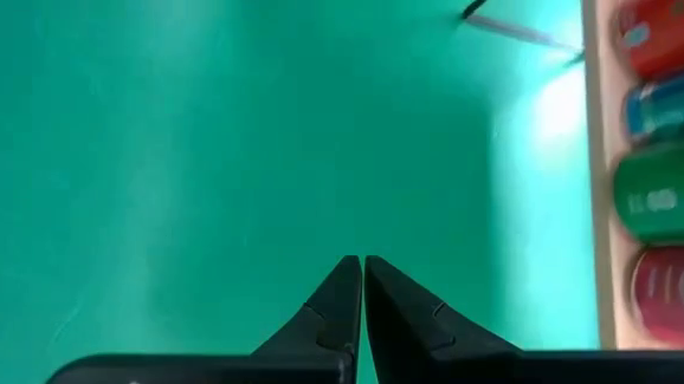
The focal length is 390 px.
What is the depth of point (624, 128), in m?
0.262
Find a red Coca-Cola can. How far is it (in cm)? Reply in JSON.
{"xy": [672, 275], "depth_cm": 22.3}
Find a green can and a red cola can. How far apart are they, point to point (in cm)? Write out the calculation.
Green can: pixel (664, 173), depth ~ 21.9 cm
Red cola can: pixel (664, 27), depth ~ 23.9 cm
Offset in the image plane ~ 9.5 cm
Depth offset = 23.9 - 21.9 = 2.0 cm
Total distance = sqrt(offset in the image plane**2 + depth offset**2) = sqrt(9.5**2 + 2.0**2) = 9.7 cm
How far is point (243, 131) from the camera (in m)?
0.323
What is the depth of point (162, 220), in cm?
29.5
